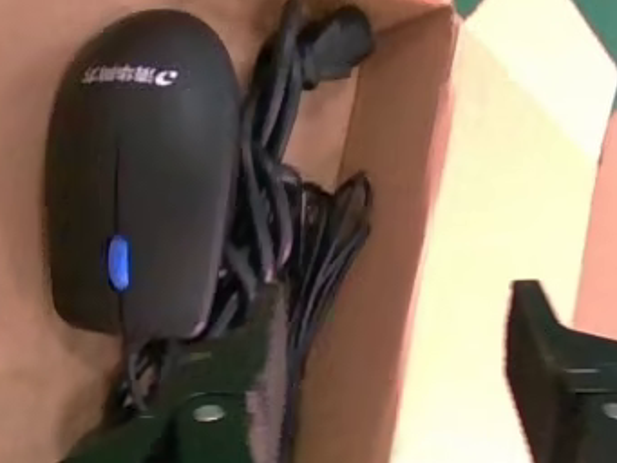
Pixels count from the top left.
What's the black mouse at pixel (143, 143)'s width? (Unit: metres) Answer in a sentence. To fit around the black mouse at pixel (143, 143), the fingers should spread 0.050m.
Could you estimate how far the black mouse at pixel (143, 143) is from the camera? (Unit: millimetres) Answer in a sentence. From where the picture was taken, the black mouse at pixel (143, 143) is about 204mm away.
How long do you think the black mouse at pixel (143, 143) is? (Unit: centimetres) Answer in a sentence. The true length of the black mouse at pixel (143, 143), not its pixel size, is 8.7cm.
